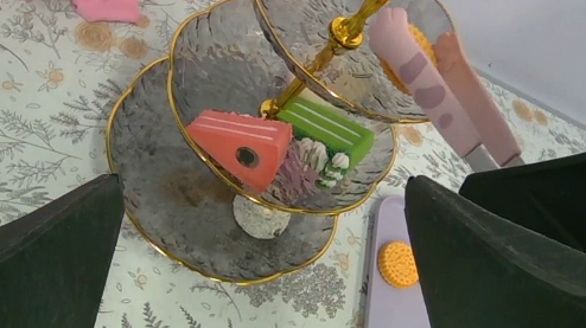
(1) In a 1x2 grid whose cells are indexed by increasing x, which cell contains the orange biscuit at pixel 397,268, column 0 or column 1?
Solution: column 1
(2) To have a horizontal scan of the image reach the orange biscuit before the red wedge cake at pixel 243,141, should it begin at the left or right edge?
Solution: right
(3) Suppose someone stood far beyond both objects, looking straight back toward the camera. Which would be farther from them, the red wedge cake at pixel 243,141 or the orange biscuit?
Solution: the red wedge cake
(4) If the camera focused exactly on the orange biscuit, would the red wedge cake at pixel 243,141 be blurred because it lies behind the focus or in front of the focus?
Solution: in front of the focus
